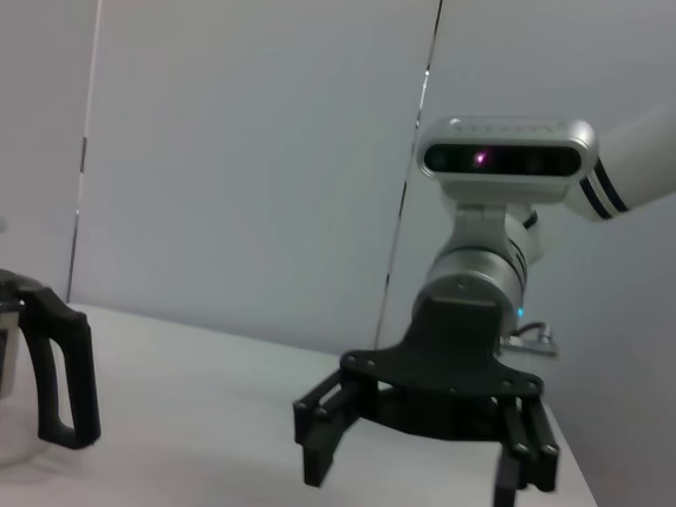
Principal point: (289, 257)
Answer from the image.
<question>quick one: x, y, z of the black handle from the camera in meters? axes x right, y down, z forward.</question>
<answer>(-0.158, 0.041, 0.470)</answer>
